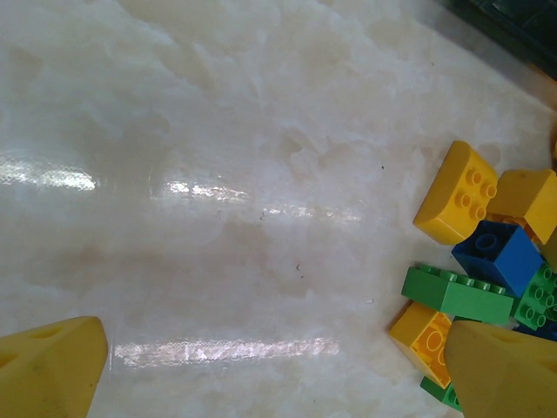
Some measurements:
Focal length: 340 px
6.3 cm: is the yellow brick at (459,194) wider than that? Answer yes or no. No.
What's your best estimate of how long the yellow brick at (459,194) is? About 6.0 cm.
